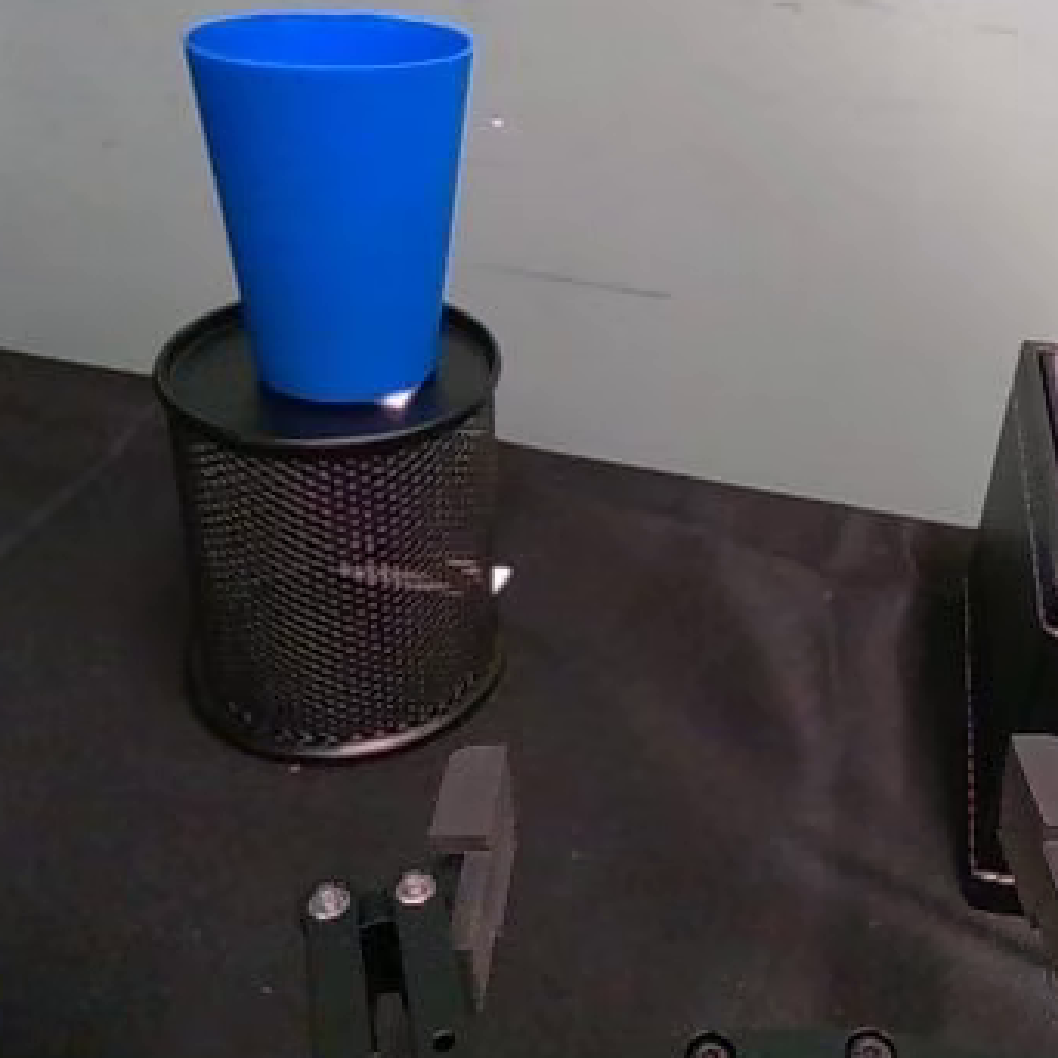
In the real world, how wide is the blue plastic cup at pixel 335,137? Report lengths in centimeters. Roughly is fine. around 5 centimetres
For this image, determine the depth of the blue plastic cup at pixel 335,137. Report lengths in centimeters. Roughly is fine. around 25 centimetres
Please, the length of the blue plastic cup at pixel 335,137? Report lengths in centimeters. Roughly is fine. around 9 centimetres
